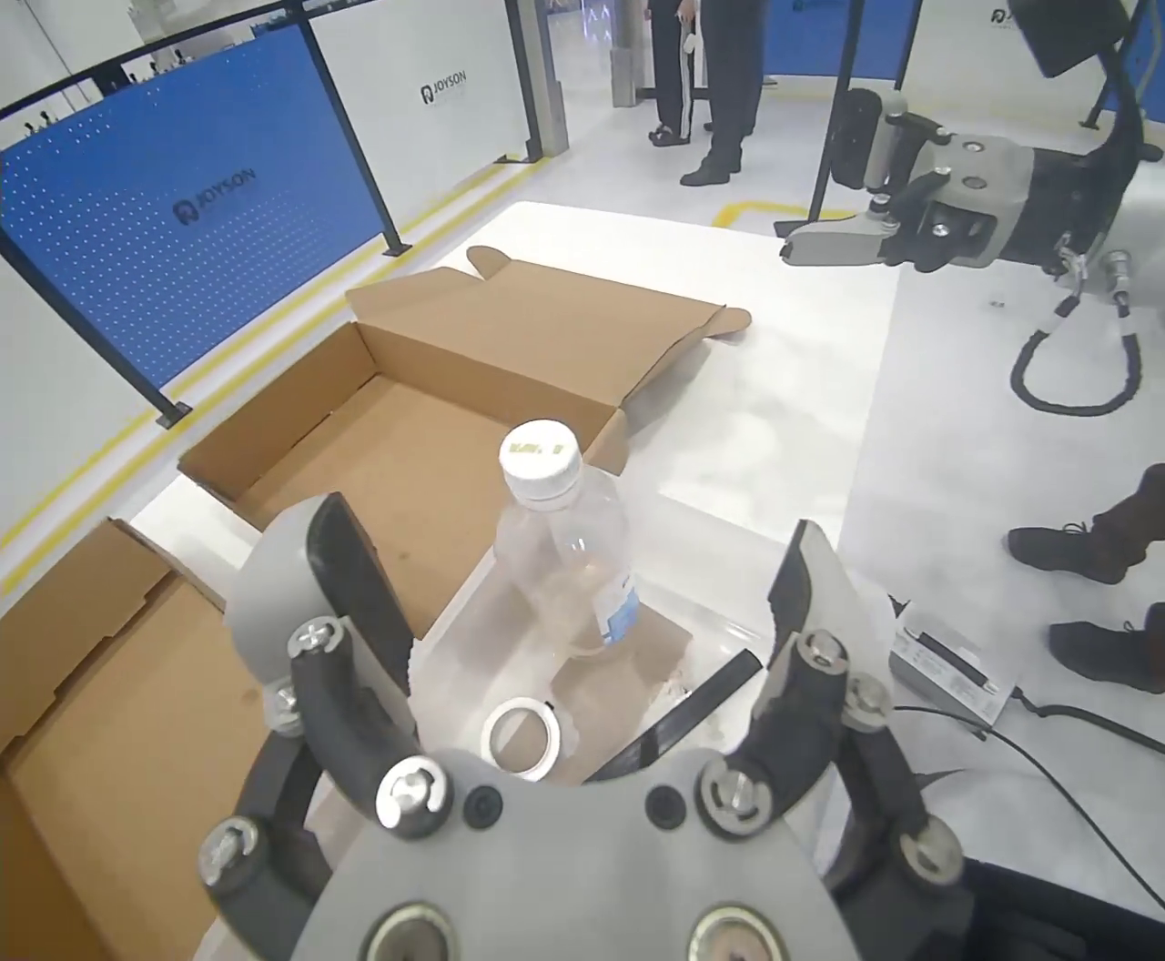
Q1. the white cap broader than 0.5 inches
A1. Yes.

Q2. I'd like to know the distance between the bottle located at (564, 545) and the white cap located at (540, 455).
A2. Approximately 1.7 inches.

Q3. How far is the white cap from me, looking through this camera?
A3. Approximately 6.3 inches.

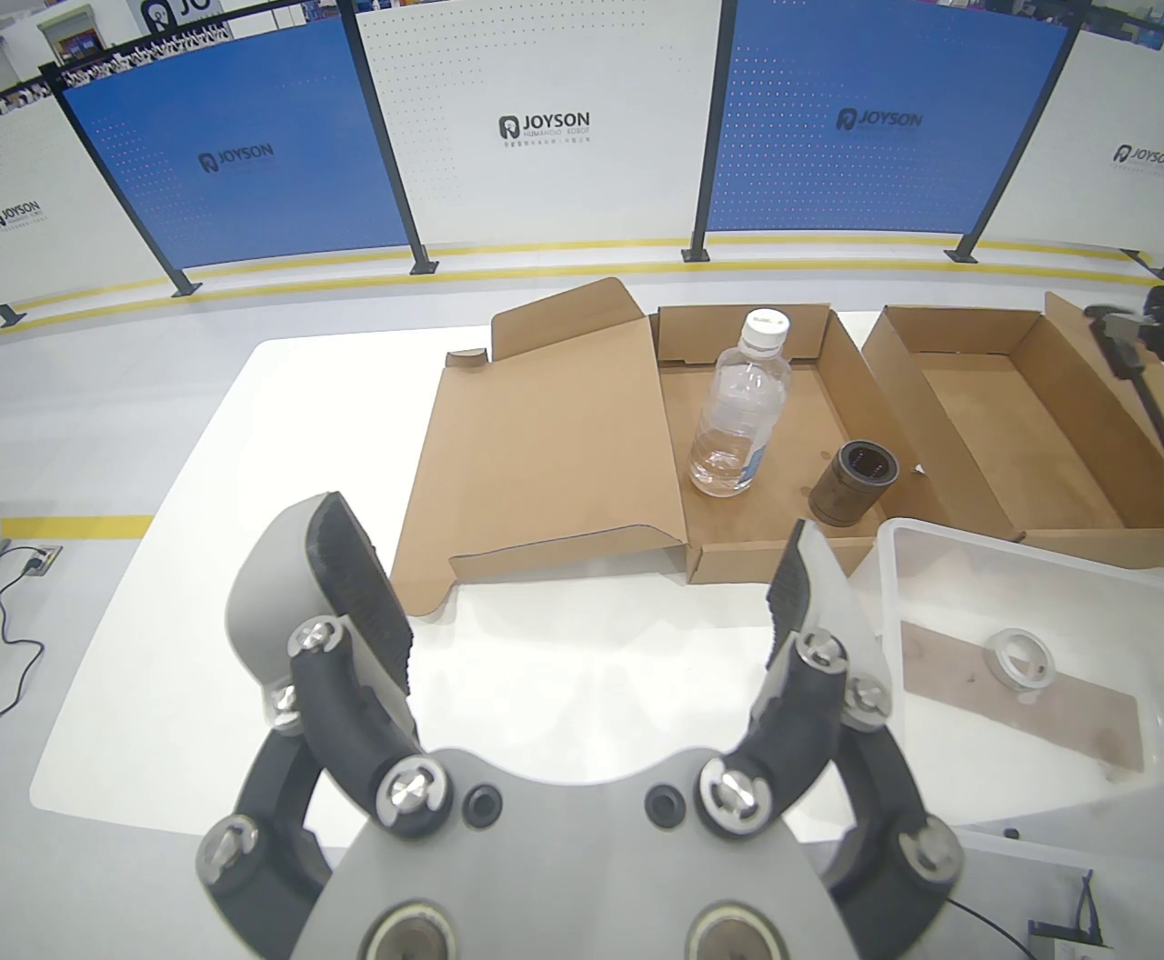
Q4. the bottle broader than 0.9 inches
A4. Yes.

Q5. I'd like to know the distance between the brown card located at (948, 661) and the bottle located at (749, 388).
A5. Approximately 10.9 inches.

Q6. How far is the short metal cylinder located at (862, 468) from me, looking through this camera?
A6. Approximately 15.2 inches.

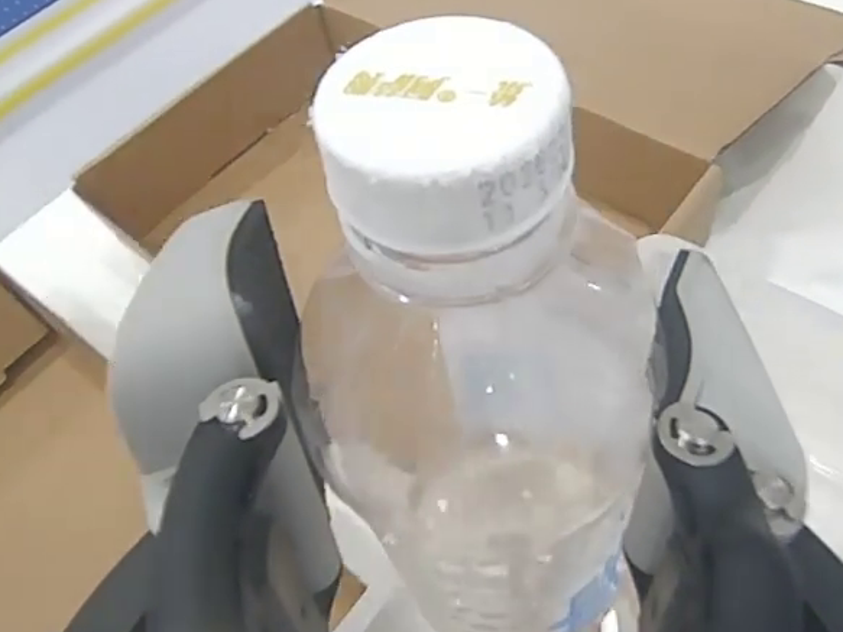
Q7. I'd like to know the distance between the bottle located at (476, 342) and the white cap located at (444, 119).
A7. Approximately 1.3 inches.

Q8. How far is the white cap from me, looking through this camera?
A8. Approximately 3.3 inches.

